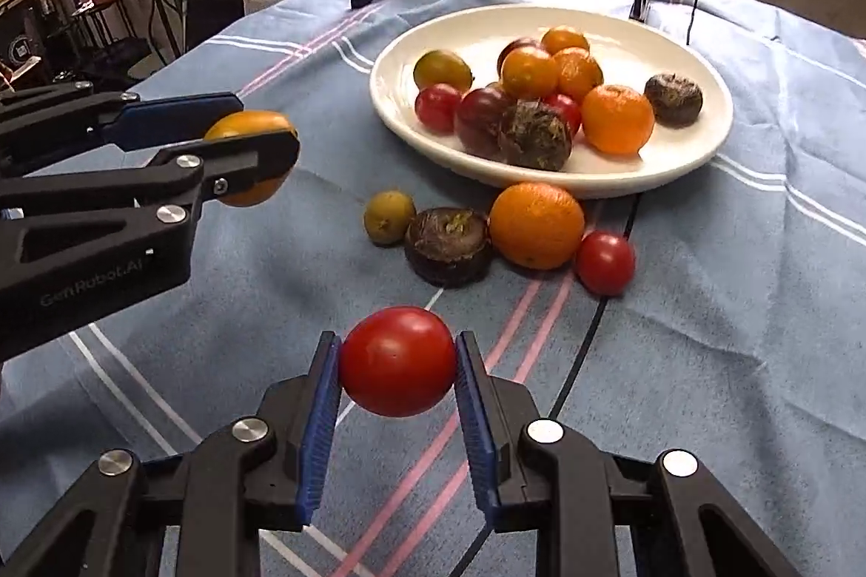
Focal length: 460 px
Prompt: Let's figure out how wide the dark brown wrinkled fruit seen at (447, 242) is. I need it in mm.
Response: 40

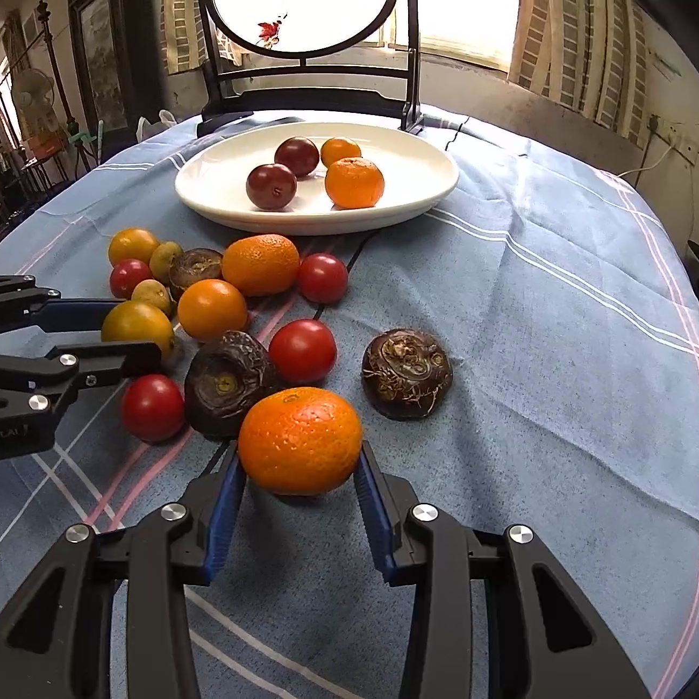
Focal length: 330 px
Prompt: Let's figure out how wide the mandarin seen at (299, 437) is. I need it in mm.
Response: 40

